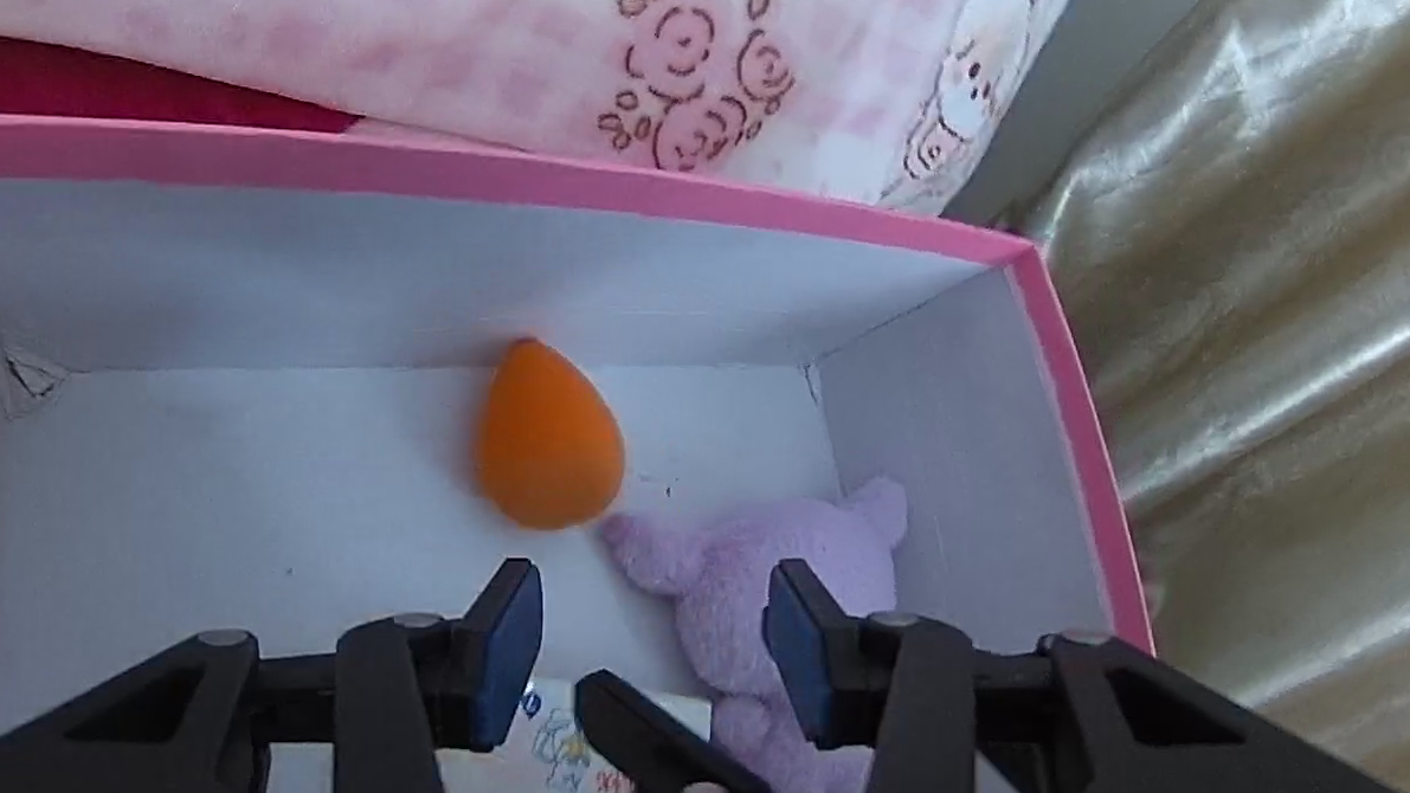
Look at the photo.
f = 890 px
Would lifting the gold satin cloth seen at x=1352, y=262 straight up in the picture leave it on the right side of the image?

yes

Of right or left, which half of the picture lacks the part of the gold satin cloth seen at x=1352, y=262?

left

